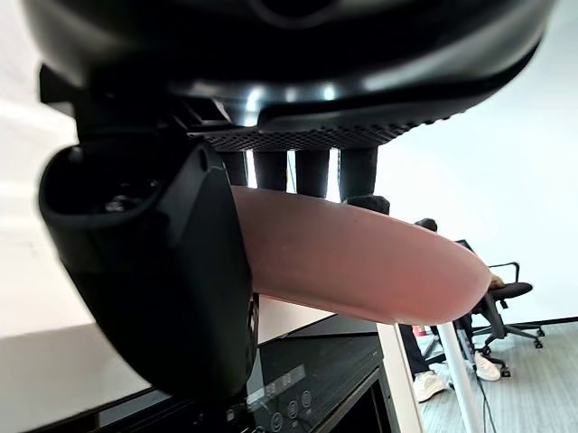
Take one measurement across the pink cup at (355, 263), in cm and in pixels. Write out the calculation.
Real span: about 3.4 cm
Edge pixels: (344, 314), (367, 210)
Apparent span = sqrt((367 - 344)^2 + (314 - 210)^2) = 107 px
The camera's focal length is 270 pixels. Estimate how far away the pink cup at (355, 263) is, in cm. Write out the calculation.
Distance from the camera = focal length * real span / apparent span = 270 * 3.4 / 107 = 8.6 cm
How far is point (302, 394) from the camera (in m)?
0.287
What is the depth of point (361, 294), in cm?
8.4
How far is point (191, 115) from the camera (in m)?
0.058
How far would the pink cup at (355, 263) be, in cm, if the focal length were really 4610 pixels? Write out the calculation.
Distance from the camera = focal length * real span / apparent span = 4610 * 3.4 / 107 = 146.5 cm
